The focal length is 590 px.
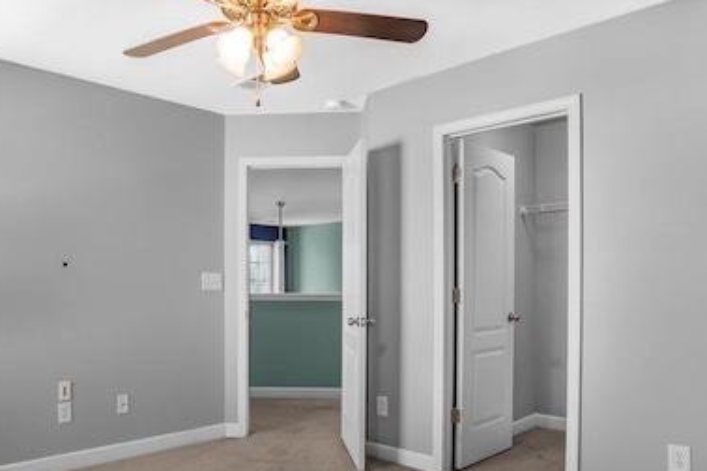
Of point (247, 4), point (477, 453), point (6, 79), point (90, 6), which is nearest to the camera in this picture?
point (247, 4)

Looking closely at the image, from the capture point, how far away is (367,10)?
2.90 meters

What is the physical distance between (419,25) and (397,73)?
1.56 metres

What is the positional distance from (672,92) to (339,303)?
4.03 meters

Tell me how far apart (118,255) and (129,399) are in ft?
3.11

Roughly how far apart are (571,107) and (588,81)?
0.14 meters

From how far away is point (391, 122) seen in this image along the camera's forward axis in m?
3.95

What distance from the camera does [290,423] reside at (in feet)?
15.8

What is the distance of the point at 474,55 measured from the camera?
3512 mm

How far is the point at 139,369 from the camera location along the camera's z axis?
12.2ft

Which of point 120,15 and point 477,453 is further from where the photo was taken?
point 477,453

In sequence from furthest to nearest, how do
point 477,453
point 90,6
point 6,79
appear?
point 477,453
point 6,79
point 90,6

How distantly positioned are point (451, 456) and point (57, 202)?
285 centimetres

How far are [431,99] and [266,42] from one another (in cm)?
179

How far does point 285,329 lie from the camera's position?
250 inches

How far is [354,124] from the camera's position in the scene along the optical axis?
444 centimetres

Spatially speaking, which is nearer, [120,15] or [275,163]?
[120,15]

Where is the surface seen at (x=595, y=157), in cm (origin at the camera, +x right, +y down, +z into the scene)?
(116, -36, 315)

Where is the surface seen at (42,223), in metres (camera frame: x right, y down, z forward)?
(-1.84, -0.08, 3.31)

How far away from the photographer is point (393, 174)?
392 centimetres

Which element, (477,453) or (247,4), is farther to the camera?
(477,453)

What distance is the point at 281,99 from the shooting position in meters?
4.12

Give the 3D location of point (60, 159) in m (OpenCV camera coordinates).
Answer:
(-1.77, -0.46, 3.44)
